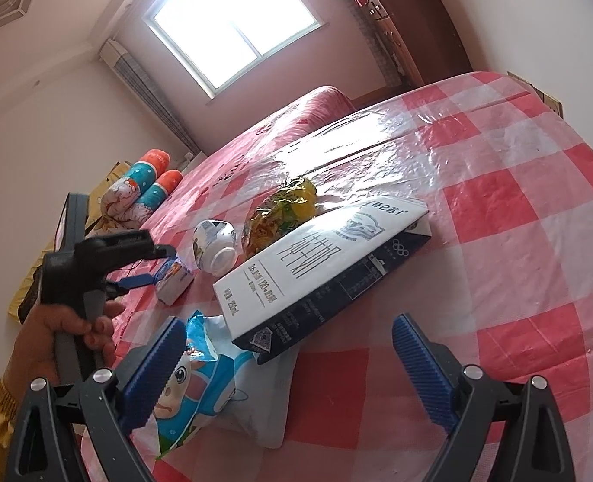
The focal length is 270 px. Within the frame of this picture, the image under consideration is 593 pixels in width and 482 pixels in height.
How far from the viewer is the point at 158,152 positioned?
6.690 feet

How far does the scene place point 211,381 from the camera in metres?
0.118

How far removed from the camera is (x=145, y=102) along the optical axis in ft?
8.151

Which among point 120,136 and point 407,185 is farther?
point 120,136

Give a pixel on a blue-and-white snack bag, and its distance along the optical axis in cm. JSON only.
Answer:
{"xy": [203, 390], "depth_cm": 11.5}

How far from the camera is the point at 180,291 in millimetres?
300

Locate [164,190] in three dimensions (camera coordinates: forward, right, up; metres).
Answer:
(1.972, -1.082, 0.418)

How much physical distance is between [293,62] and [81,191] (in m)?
2.405

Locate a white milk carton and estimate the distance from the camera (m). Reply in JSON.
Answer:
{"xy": [324, 270], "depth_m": 0.136}

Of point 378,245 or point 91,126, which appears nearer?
point 378,245

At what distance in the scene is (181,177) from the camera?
2174 mm

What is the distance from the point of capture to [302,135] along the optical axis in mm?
915

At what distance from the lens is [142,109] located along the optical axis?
261.8cm

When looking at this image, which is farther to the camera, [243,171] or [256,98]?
[256,98]

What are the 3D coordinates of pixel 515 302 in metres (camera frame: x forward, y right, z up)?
(0.096, 0.109, -0.030)

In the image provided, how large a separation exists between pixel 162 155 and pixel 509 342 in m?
2.478

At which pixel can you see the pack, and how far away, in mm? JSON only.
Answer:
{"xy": [172, 281], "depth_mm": 295}

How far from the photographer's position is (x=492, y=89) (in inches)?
8.26

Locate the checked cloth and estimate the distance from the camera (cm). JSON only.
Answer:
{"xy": [505, 217], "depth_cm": 12.6}

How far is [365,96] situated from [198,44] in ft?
6.166

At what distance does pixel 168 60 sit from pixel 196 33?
1.476 feet
